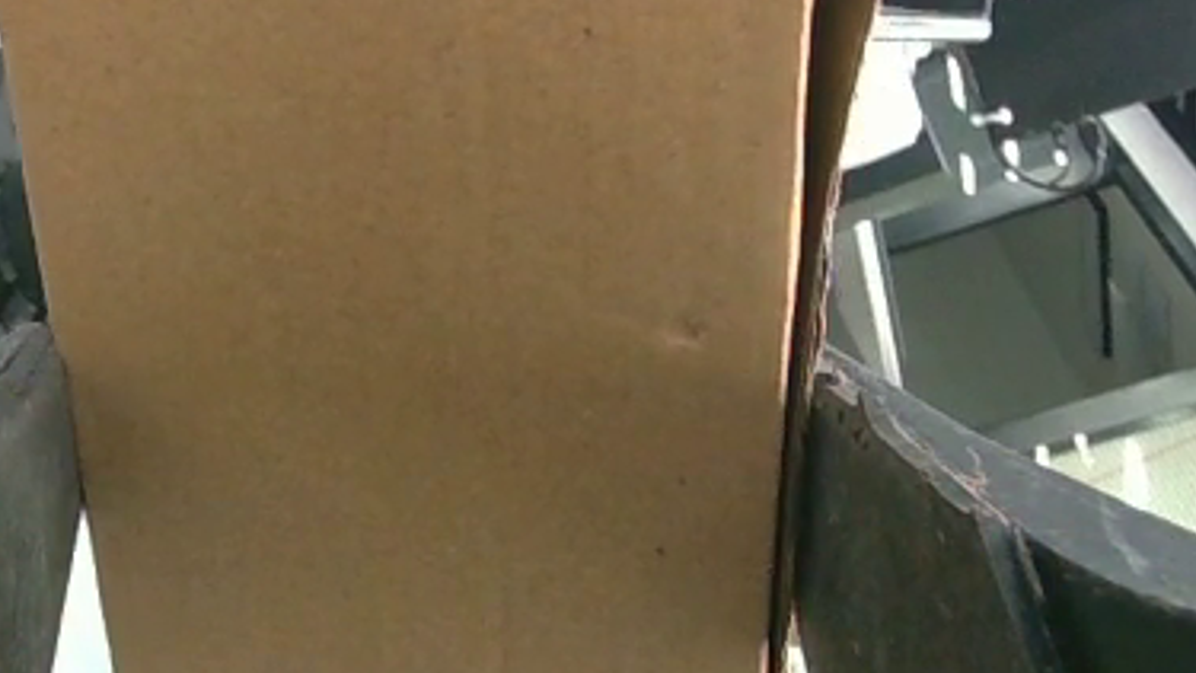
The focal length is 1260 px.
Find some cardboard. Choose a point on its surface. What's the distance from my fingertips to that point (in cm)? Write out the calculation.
Where the fingertips would meet: pixel (430, 355), depth ≈ 14.9 cm
Cardboard: pixel (432, 52), depth ≈ 11.6 cm
Forward = object depth - fingertip depth = 11.6 - 14.9 = -3.3 cm
Right of the fingertips ≈ 0.1 cm
Down from the fingertips ≈ -3.2 cm
Distance = √(forward² + right² + down²) = √((-3.3)² + 0.1² + (-3.2)²) = 4.6 cm
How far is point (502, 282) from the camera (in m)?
0.123
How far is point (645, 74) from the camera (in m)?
0.114
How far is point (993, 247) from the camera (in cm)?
489.1
